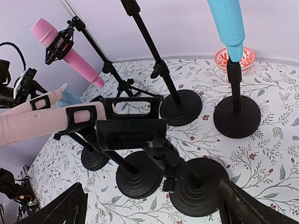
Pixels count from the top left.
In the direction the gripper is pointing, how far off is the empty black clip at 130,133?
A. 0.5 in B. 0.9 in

B.

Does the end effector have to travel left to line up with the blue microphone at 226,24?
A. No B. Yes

A.

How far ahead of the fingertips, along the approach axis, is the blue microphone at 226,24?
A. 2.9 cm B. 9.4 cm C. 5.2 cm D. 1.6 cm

B.

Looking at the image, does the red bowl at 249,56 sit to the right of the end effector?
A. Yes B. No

A.

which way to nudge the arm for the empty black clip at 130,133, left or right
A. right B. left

B.

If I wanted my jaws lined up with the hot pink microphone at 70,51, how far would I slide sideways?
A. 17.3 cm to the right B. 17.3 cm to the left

B.

